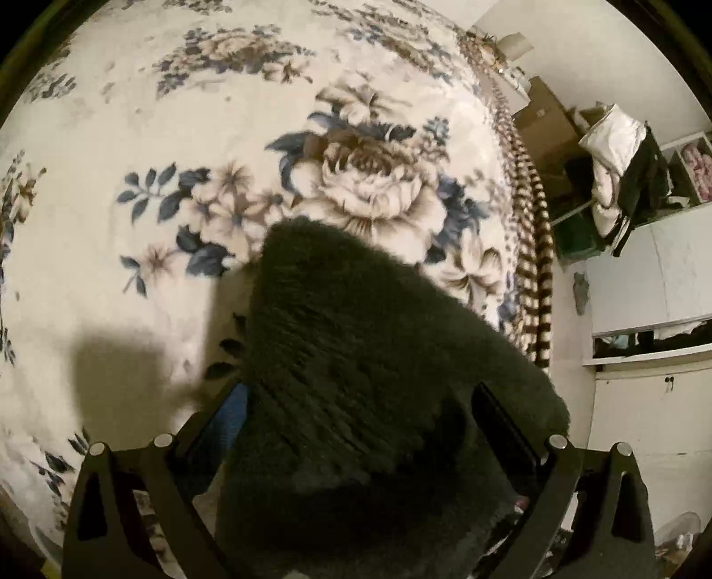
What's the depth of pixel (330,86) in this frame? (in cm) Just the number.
28.0
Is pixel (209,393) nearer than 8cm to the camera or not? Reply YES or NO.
NO
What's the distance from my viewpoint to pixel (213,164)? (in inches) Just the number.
7.8
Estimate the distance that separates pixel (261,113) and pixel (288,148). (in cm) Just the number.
5.7
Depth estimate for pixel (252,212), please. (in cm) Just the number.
20.7
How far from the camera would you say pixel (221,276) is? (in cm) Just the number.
18.9
